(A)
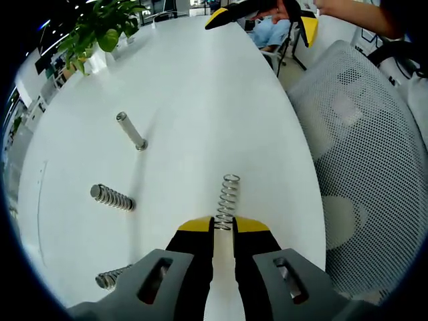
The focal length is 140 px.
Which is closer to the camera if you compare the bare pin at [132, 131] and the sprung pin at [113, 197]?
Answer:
the sprung pin
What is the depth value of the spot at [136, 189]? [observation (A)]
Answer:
13.7 cm
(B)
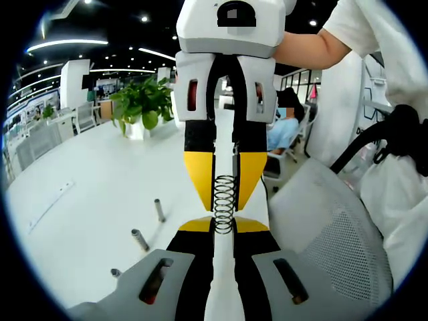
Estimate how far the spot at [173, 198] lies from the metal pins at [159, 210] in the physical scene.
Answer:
8.3 cm
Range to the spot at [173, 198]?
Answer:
32.0 cm
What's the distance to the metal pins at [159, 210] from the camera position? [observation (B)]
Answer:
23.7 cm
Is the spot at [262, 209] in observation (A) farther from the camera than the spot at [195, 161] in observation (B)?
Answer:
yes
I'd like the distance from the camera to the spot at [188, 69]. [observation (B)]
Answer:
8.9 cm
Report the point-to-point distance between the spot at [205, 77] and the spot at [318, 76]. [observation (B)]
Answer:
463.4 cm
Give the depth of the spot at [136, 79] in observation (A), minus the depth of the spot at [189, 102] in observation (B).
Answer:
14.5 cm
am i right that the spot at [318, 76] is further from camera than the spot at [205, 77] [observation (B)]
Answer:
yes
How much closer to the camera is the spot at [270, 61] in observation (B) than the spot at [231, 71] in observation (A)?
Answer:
15.5 cm
